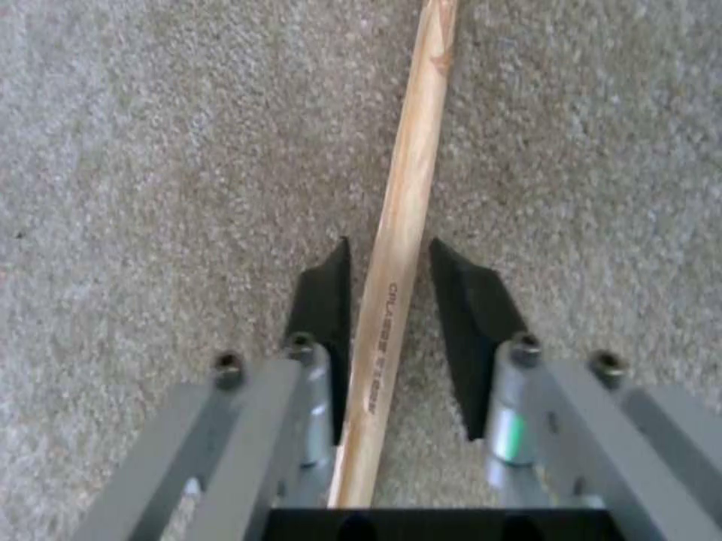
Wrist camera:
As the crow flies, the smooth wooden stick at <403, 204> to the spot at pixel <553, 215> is 55 mm.
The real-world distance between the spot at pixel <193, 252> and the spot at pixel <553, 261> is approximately 154 mm.
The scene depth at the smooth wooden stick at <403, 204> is 141 mm.
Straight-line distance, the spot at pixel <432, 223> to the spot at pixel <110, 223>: 164 mm.
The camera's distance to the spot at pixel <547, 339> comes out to 129 mm.
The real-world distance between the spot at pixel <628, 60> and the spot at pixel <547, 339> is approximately 80 mm.
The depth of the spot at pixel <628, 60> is 128 mm.
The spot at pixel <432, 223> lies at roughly 143 mm from the camera.
